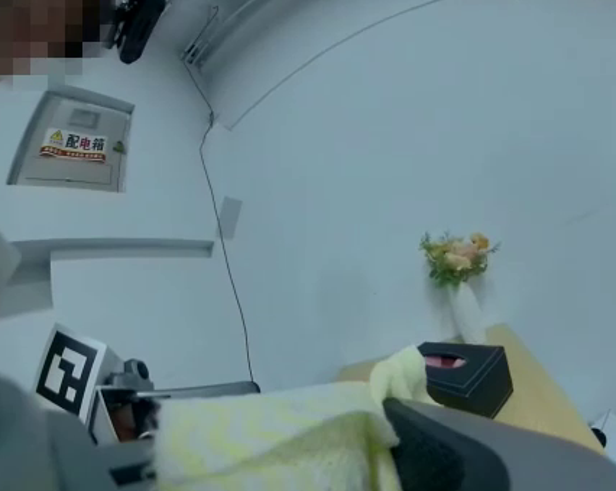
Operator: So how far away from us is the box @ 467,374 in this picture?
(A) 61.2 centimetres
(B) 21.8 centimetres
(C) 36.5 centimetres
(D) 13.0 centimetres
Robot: (B)
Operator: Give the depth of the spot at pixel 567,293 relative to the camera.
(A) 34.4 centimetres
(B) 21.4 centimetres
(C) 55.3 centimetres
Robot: (A)
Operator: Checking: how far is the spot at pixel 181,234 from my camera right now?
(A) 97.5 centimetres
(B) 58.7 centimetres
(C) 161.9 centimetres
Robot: (A)
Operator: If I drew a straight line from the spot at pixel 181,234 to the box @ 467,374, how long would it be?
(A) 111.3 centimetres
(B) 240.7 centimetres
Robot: (A)
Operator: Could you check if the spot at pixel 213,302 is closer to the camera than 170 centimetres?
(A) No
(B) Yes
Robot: (B)
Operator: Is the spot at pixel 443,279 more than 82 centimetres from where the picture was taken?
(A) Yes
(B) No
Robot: (B)
